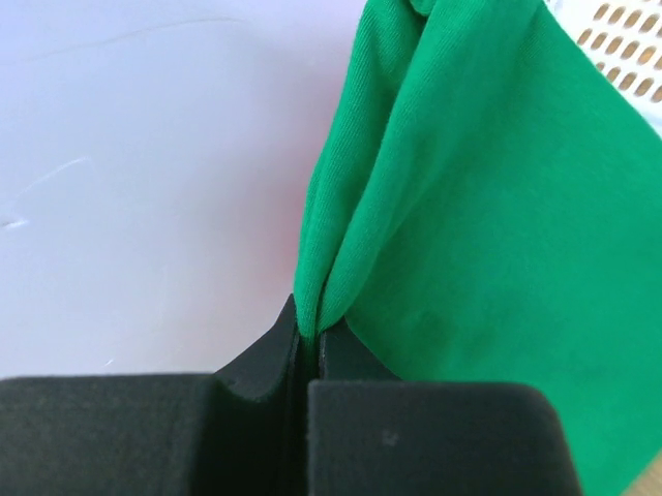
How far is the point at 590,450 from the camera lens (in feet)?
0.689

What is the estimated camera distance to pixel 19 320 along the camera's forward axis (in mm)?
193

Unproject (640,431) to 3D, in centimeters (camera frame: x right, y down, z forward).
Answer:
(15.5, 9.0, 20.2)

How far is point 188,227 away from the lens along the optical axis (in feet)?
0.737

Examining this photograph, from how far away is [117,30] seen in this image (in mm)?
150

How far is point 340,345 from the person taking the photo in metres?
0.095

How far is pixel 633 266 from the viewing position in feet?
0.606

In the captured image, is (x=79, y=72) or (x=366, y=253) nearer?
(x=366, y=253)

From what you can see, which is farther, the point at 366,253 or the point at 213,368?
the point at 213,368

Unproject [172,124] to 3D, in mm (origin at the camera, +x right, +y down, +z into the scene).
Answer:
(-74, -59, 184)

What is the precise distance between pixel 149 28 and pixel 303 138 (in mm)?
101

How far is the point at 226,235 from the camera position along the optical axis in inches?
9.67

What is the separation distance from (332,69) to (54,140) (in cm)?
14.0

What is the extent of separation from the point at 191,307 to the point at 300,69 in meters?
0.160

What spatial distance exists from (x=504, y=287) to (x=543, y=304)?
21mm

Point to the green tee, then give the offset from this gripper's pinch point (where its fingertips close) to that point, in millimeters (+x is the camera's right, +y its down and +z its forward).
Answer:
[486, 208], offset (76, -39, 35)

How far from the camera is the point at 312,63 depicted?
0.213 metres

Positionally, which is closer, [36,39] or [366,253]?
[366,253]
